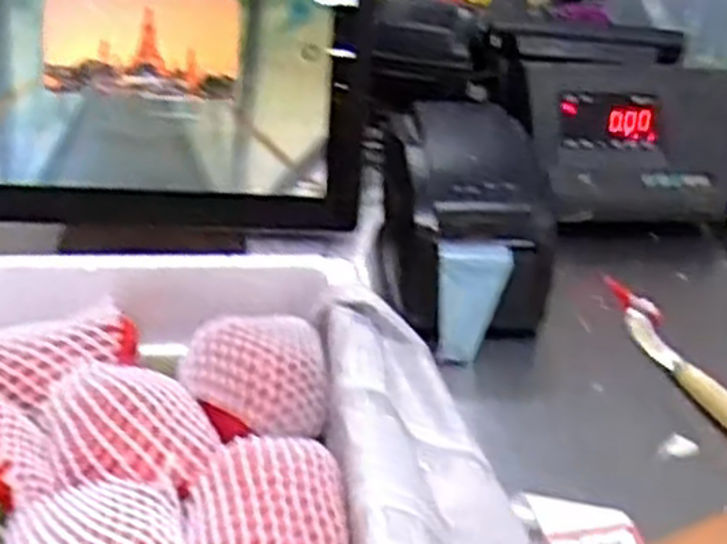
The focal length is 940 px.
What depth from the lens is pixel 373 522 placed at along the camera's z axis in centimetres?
45.1

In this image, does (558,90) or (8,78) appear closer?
(8,78)

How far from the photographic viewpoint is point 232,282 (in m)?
0.64

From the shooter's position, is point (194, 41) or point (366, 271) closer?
point (194, 41)

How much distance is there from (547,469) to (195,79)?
1.523 ft

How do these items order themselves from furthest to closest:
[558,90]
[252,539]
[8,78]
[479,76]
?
[479,76] > [558,90] > [8,78] > [252,539]

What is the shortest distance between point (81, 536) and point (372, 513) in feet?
0.45

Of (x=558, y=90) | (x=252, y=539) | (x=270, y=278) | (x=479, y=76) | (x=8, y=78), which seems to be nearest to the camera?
(x=252, y=539)

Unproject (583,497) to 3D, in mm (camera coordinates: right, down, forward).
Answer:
(169, 172, 732)

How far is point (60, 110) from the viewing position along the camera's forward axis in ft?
2.81

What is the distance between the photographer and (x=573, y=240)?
1033 mm

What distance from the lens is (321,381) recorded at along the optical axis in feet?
1.95

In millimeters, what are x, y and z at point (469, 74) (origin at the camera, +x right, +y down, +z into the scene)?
(132, -248, 1167)

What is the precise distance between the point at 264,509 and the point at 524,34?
821 millimetres

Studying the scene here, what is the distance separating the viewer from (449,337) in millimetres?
864

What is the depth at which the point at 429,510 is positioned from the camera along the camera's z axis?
0.49m

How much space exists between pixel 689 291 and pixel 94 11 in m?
0.64

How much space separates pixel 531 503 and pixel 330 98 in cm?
40.7

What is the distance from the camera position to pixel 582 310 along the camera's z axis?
925mm

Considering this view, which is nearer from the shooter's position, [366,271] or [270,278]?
[270,278]

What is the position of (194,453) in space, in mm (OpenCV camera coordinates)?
(-93, 99, 524)

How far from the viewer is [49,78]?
33.40 inches

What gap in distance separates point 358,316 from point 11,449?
215mm
